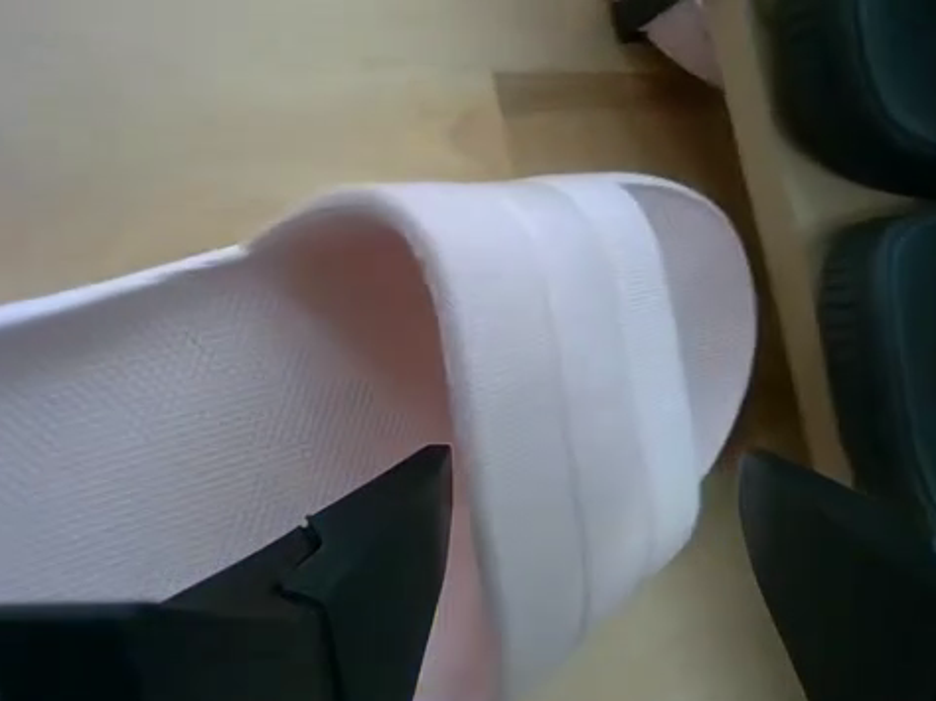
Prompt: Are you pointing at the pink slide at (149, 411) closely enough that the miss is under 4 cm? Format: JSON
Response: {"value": false}

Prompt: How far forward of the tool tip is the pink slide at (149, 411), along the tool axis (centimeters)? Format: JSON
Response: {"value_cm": 2.1}

